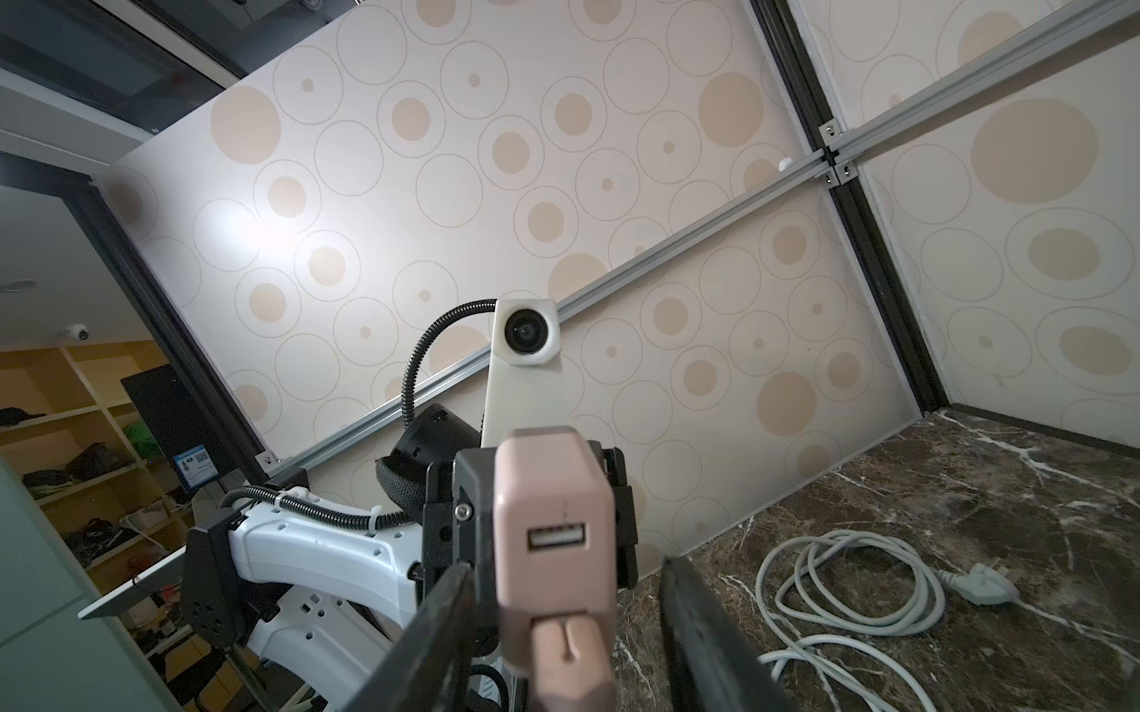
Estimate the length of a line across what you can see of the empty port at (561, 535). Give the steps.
Real size ~ 1.3 cm
Opposite edges: (528, 540), (586, 532)
Size in the image = sqrt((586 - 528)**2 + (540 - 532)**2) = 59 px
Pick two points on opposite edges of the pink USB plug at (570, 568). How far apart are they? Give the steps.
Real size ~ 2.6 cm
Opposite edges: (495, 571), (615, 567)
Size in the image = sqrt((615 - 495)**2 + (571 - 567)**2) = 120 px
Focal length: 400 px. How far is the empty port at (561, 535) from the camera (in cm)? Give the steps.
Depth = focal length * real size / size in the image = 400 * 1.3 / 59 = 8.8 cm
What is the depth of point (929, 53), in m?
0.462
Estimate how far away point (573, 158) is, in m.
0.632
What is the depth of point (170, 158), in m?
0.607
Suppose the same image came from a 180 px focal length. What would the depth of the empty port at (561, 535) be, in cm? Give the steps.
Depth = focal length * real size / size in the image = 180 * 1.3 / 59 = 4.0 cm
